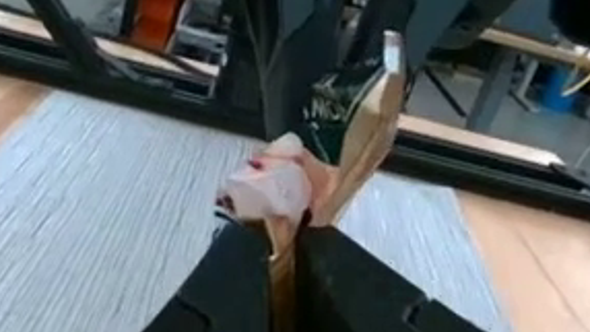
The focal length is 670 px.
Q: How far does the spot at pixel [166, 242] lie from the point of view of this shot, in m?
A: The depth is 0.408m.
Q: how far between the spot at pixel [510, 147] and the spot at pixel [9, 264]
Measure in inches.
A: Around 23.0in.
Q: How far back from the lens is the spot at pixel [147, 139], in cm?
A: That's 53.6cm.
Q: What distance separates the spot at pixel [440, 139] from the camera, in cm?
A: Roughly 68.9cm.
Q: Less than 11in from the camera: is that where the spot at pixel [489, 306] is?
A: No.
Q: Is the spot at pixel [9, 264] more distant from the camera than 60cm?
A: No.
